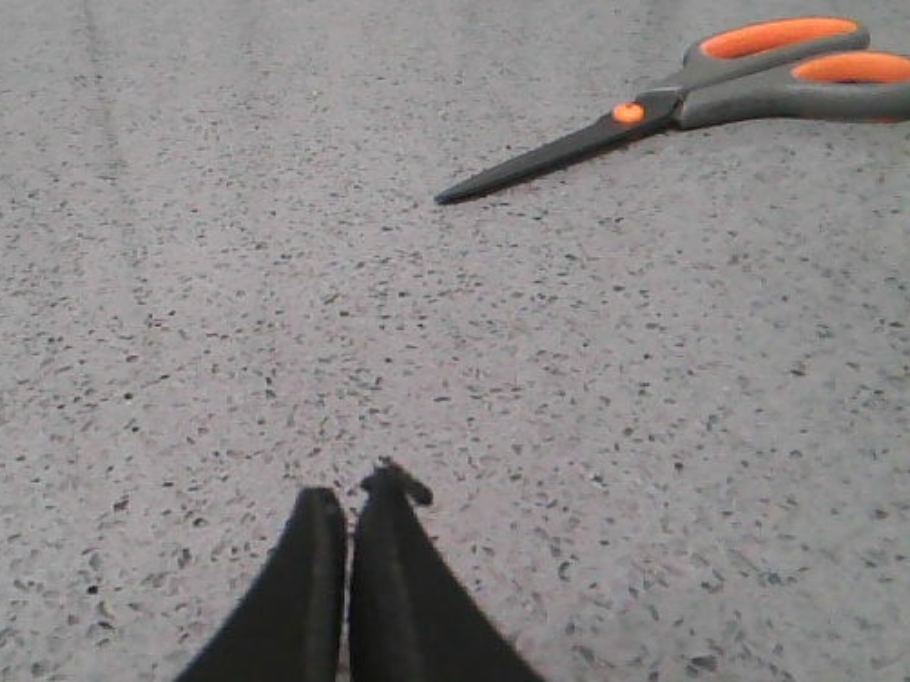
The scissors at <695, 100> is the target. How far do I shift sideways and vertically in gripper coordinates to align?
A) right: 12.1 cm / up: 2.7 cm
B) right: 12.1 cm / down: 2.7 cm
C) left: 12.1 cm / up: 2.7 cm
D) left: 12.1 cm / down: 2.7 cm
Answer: A) right: 12.1 cm / up: 2.7 cm
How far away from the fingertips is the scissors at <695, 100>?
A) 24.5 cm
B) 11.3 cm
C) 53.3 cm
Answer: A) 24.5 cm
